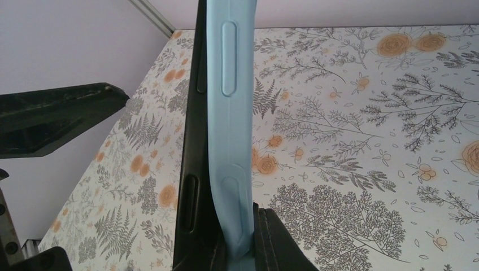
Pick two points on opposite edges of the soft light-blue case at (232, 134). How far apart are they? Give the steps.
Real size ≈ 1.1 cm
Opposite edges: (208, 134), (251, 134)
Size in the image = 251 - 208 = 43 px
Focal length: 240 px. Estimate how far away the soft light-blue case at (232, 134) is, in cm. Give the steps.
Depth = focal length * real size / size in the image = 240 * 1.1 / 43 = 6.1 cm
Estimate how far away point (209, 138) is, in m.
0.065
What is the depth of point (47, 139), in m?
0.112
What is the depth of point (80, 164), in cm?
70.2
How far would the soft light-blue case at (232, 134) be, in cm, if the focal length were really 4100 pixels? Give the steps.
Depth = focal length * real size / size in the image = 4100 * 1.1 / 43 = 104.9 cm
